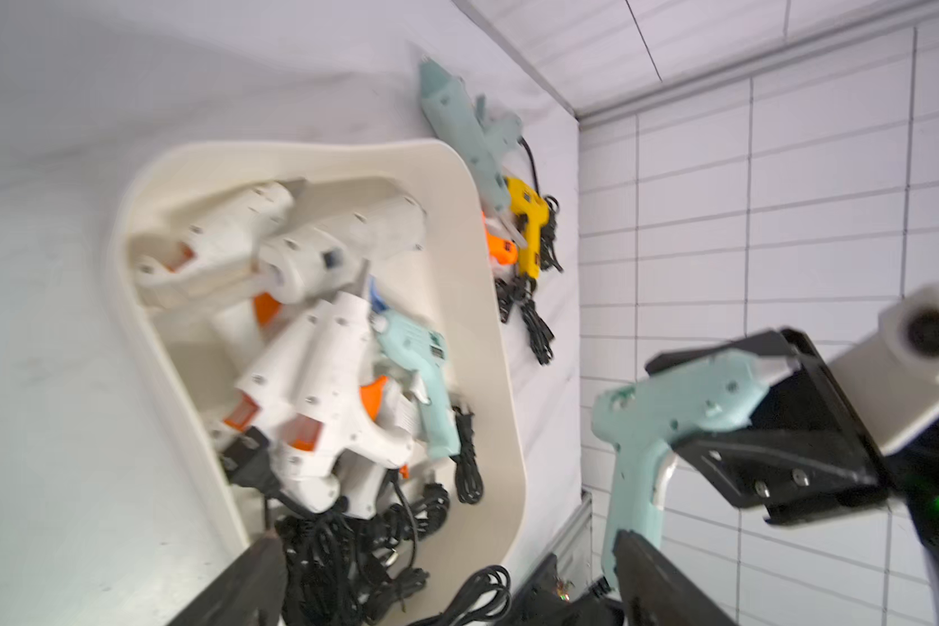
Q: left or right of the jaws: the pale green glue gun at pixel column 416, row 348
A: left
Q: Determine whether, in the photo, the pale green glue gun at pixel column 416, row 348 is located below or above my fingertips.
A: above
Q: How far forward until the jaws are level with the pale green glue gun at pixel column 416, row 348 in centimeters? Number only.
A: 20.7
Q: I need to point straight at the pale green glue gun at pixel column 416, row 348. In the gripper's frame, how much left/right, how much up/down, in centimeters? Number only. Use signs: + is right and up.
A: [-1.6, -5.9]
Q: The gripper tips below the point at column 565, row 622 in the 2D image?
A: no
